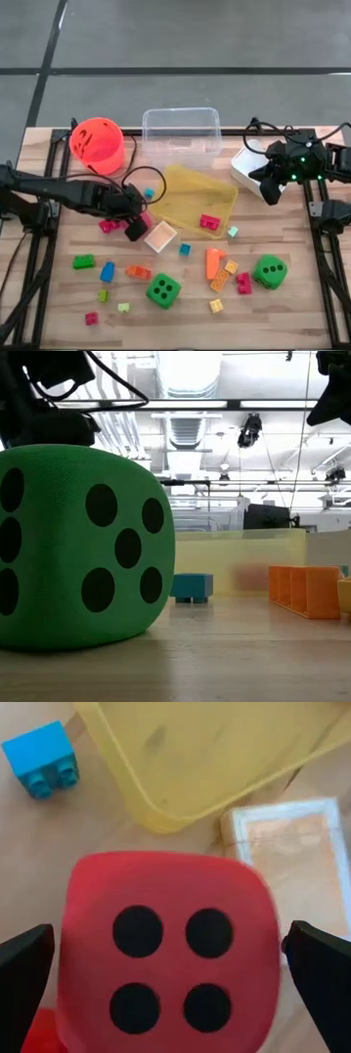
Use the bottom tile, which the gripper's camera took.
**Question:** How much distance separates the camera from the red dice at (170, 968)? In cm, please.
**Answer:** 9.4 cm

